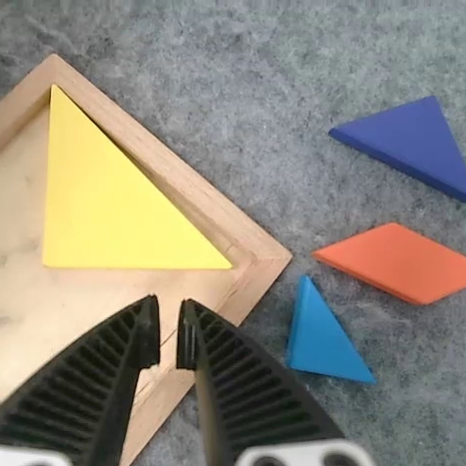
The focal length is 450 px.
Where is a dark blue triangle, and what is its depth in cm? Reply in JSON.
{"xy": [409, 145], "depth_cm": 18.5}
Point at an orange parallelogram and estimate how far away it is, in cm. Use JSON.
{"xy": [405, 262], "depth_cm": 17.5}
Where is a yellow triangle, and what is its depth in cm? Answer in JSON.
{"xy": [106, 200], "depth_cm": 16.5}
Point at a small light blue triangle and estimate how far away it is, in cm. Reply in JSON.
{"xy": [321, 339], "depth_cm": 16.7}
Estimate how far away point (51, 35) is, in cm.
18.3
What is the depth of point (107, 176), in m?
0.166
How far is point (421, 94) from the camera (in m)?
0.199
